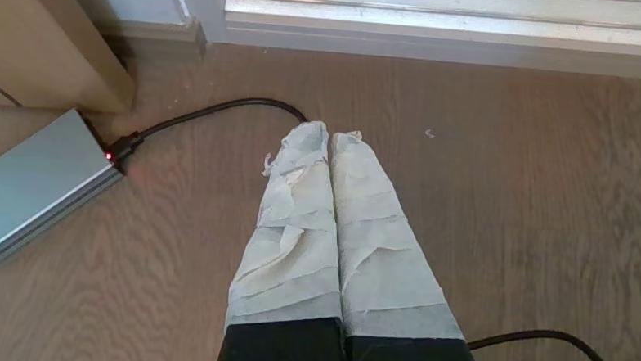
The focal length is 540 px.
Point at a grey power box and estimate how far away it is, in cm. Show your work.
Location: (12, 200)
Endpoints: (1, 156), (48, 226)
Span in the image = √((48 − 1)² + (226 − 156)²) = 84 px
Actual span ≈ 10.9 cm
Depth = focal length × actual span ÷ span in the image = 540 × 10.9 ÷ 84 = 70.1 cm
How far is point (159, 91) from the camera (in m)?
0.756
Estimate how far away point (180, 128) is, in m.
0.738
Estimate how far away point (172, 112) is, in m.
0.746
